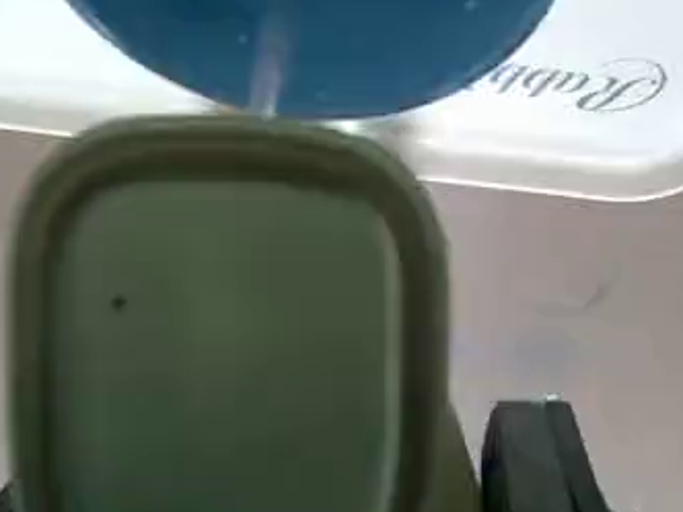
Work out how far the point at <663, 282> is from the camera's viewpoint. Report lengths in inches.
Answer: 14.6 inches
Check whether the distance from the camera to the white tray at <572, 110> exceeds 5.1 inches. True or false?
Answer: True
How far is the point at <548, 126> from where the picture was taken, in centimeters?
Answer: 28.7 centimeters
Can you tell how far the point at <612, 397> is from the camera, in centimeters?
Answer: 49.1 centimeters
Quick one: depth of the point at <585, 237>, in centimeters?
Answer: 34.7 centimeters
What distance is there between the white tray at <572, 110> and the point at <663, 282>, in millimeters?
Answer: 133 millimeters
